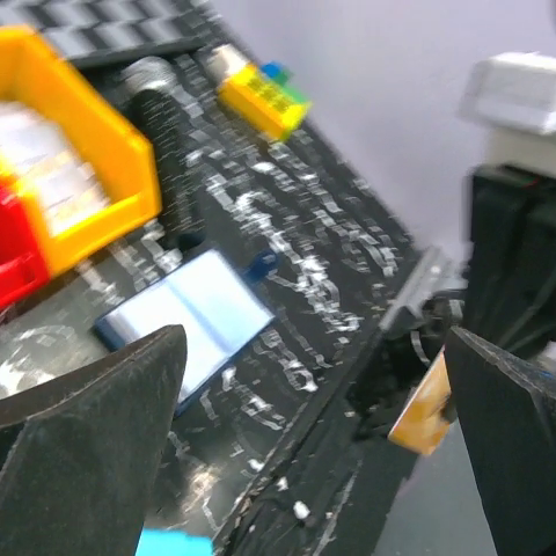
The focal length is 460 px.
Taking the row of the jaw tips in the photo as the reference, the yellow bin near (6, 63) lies above it.
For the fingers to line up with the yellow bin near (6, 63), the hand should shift 26.3 cm left.
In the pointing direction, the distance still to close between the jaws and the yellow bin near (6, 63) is 30.0 cm.
